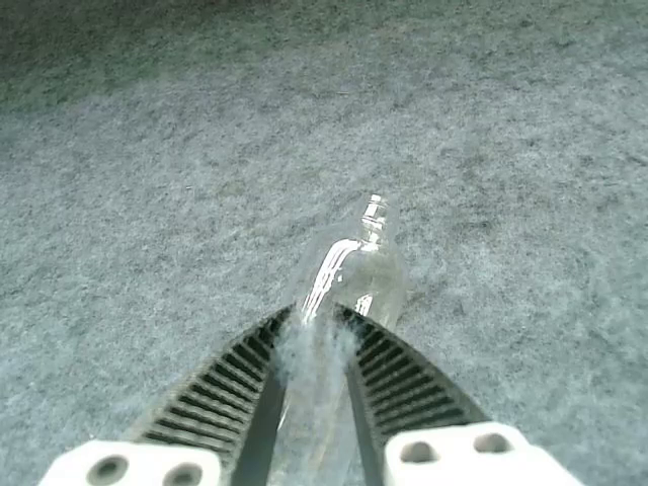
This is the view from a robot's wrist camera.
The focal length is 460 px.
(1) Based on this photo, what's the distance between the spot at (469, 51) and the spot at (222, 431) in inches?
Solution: 10
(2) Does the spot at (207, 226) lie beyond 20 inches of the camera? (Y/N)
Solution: N
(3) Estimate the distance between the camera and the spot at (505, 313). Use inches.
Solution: 7
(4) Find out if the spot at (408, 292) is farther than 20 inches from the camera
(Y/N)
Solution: N
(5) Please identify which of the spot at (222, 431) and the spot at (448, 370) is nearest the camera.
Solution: spot at (222, 431)
